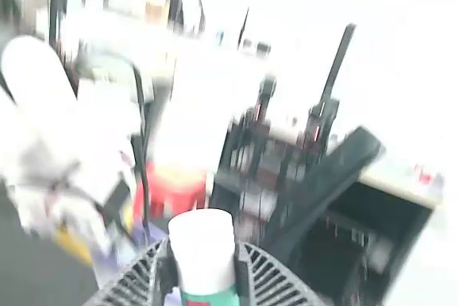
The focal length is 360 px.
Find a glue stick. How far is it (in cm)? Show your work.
Pixel: (202, 236)
Opposite edges: (182, 300), (235, 293)
Span in the image = sqrt((235 - 182)^2 + (300 - 293)^2) = 53 px
Actual span: about 1.8 cm
Distance from the camera = focal length * actual span / span in the image = 360 * 1.8 / 53 = 12.2 cm
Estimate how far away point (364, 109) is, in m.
1.764
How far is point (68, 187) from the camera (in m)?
0.186
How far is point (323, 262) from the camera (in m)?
1.798
